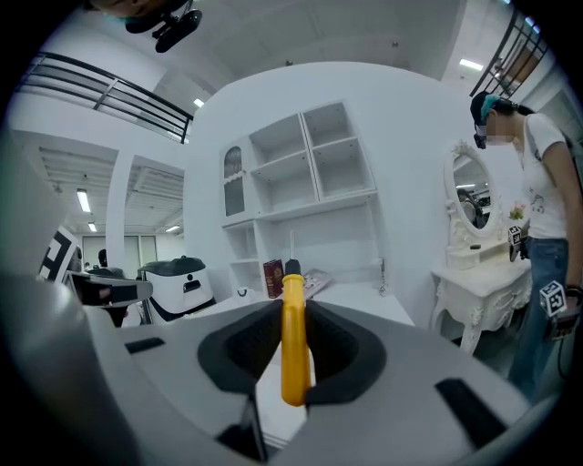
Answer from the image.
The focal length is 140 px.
(1) Where in the image can you see a yellow-handled screwdriver?
Solution: 291,345
(2) Please determine whether point 261,157 is closer to the camera than point 316,168. (yes/no)
Solution: no
